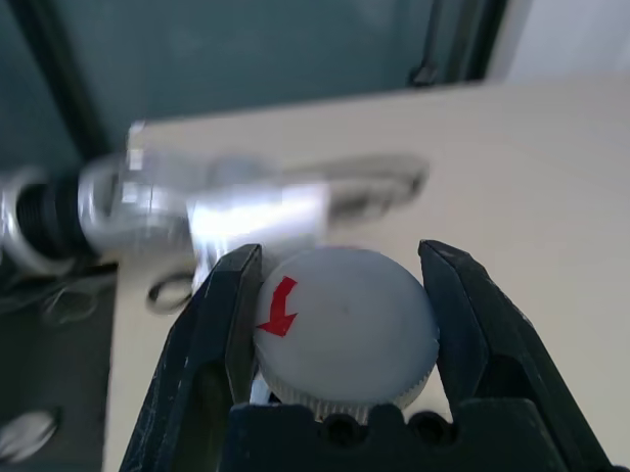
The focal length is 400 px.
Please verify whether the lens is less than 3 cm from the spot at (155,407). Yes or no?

No

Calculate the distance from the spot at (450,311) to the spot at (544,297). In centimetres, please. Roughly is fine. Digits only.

39

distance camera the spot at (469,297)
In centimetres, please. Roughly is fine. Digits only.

10

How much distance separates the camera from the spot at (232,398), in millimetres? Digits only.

82

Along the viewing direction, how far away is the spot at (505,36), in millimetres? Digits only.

1759

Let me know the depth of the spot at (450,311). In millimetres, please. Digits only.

103

